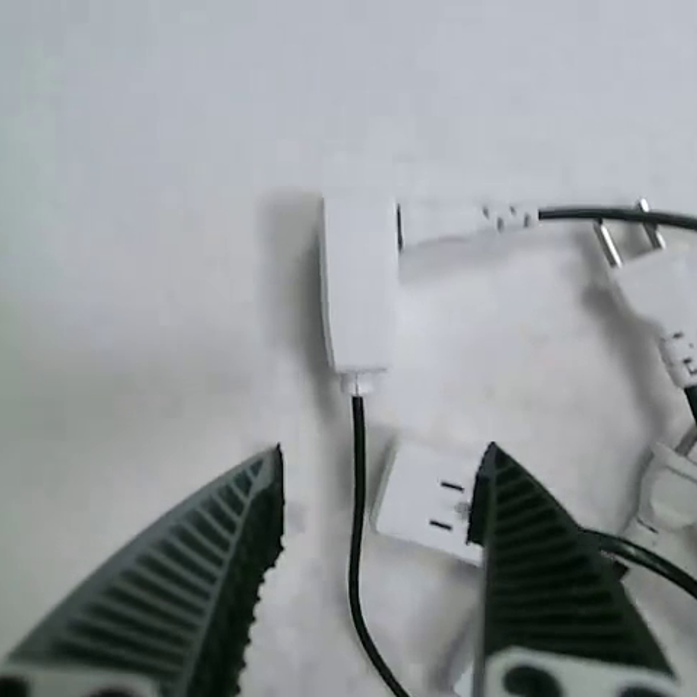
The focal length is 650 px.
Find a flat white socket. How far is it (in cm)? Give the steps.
Location: (427, 511)
Edge pixels: (426, 546), (432, 446)
Apparent size = sqrt((432 - 426)^2 + (546 - 446)^2) = 100 px
Actual size ≈ 2.9 cm
Distance from the camera = focal length * actual size / apparent size = 650 * 2.9 / 100 = 18.9 cm
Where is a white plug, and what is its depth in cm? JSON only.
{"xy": [461, 221], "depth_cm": 18.6}
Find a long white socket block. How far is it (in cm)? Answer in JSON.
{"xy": [356, 283], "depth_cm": 17.3}
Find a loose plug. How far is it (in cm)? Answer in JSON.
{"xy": [646, 289], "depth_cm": 17.9}
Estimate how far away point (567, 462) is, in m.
0.199
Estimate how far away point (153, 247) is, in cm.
20.8
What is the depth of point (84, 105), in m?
0.206
